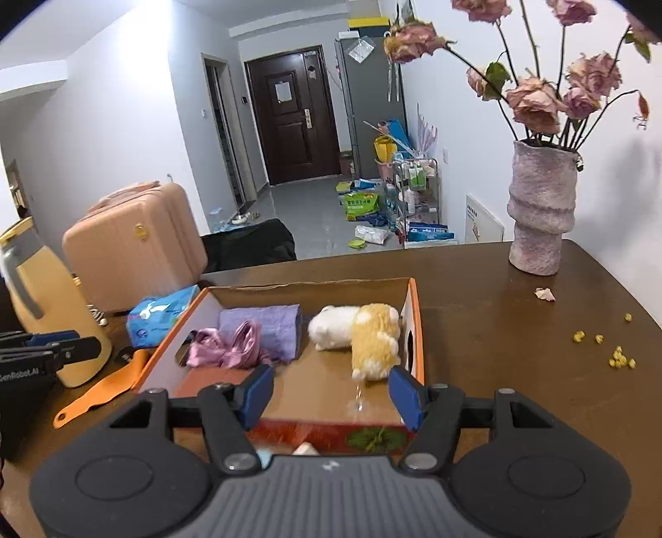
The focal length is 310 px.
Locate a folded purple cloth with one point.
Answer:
(265, 325)

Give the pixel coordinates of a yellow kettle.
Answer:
[46, 313]

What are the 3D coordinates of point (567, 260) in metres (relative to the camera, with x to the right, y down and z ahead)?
(0.502, -0.082, 0.512)

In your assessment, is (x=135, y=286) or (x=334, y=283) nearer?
(x=334, y=283)

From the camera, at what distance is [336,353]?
0.42 metres

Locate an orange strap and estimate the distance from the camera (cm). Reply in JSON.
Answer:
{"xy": [104, 387], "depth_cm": 40.9}

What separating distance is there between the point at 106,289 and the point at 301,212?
2.90 meters

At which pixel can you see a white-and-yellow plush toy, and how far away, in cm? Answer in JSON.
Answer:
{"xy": [360, 330], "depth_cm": 37.4}

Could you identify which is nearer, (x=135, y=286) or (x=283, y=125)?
(x=135, y=286)

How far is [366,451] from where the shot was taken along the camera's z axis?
10.97 inches

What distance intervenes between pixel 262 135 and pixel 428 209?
338.0 cm

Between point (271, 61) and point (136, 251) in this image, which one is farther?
point (271, 61)

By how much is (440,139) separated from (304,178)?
10.787 ft

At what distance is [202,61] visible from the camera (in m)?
2.42

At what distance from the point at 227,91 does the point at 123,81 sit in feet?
5.45

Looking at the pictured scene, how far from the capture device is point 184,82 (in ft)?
7.02

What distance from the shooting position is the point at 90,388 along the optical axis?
41.3 centimetres

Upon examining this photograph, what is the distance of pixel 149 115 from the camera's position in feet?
6.77

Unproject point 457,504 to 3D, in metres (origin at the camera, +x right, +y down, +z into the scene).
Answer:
(0.023, 0.037, 0.043)

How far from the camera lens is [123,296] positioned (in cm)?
56.6

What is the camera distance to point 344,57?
2200mm
